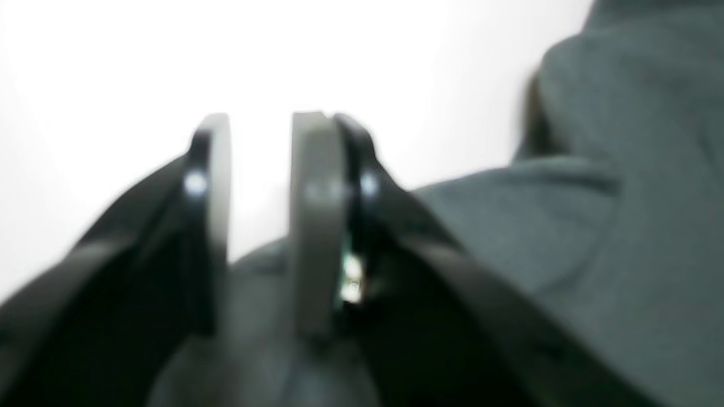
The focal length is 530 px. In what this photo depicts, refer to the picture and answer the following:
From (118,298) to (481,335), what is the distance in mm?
49

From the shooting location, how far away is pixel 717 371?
0.539ft

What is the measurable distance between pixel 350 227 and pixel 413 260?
0.059ft

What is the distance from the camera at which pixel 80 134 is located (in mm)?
149

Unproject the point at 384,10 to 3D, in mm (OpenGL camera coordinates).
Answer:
(6, 60, -167)

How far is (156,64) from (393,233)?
0.106m

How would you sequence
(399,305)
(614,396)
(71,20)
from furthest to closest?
(71,20)
(399,305)
(614,396)

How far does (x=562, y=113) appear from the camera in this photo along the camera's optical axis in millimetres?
153

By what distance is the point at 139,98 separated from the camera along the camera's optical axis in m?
0.153

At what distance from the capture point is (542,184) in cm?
15.0

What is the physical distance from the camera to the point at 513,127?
174 mm

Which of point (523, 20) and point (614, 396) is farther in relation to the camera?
point (523, 20)

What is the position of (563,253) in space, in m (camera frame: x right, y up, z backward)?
(0.052, -0.013, -0.152)

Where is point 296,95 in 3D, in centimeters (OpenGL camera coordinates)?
(-2.1, 3.4, -16.2)

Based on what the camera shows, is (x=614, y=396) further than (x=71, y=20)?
No

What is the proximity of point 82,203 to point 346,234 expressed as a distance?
9.8 centimetres

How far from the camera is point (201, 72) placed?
156 millimetres

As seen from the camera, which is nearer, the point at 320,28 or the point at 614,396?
the point at 614,396

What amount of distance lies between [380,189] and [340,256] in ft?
0.046

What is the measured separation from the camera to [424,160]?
0.555ft

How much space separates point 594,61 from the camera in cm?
15.8

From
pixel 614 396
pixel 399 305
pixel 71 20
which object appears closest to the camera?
pixel 614 396

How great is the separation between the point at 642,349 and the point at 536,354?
0.364 feet
